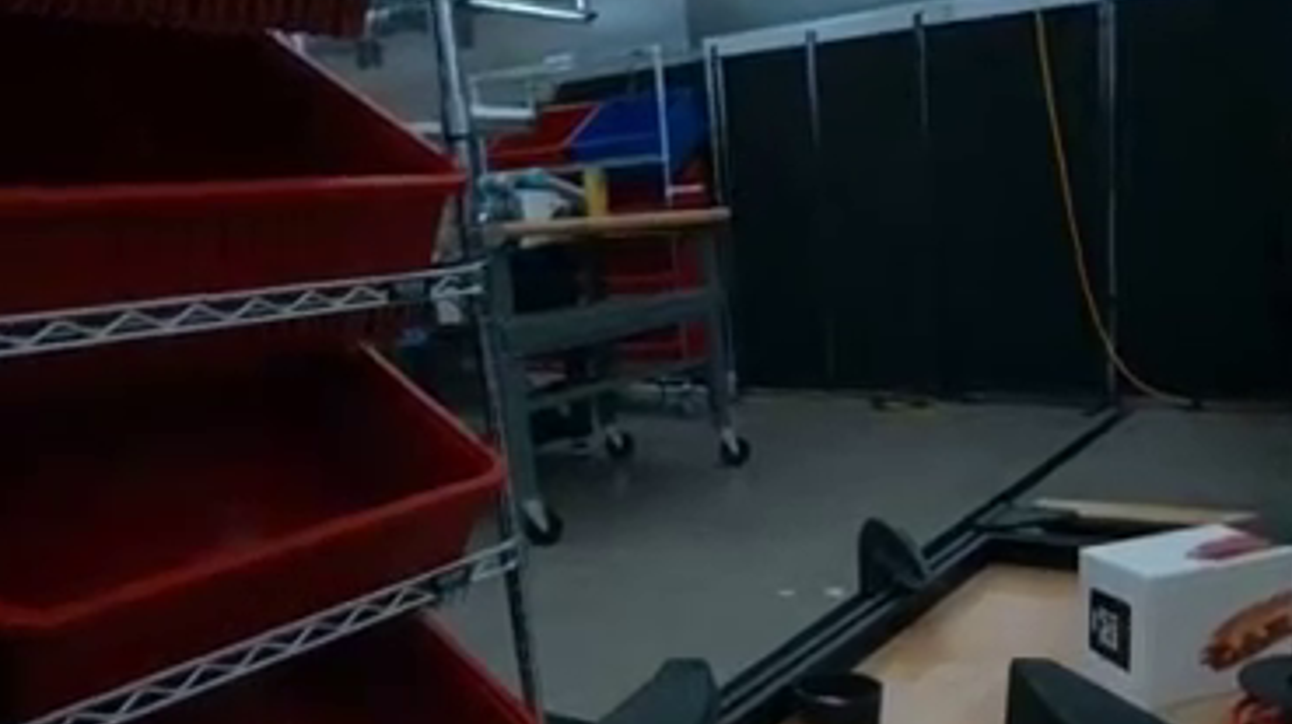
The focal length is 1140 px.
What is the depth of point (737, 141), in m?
4.989
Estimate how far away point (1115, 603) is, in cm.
57.4
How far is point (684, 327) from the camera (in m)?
4.583
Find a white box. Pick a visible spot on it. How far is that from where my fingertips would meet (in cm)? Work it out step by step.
Where the fingertips would meet: at (879, 712), depth ~ 11.0 cm
White box: at (1192, 589), depth ~ 55.4 cm
Forward = object depth - fingertip depth = 55.4 - 11.0 = 44.4 cm
Right of the fingertips ~ 19.4 cm
Down from the fingertips ~ 1.8 cm
Distance = sqrt(forward**2 + right**2 + down**2) = sqrt(44.4**2 + 19.4**2 + 1.8**2) = 48.5 cm
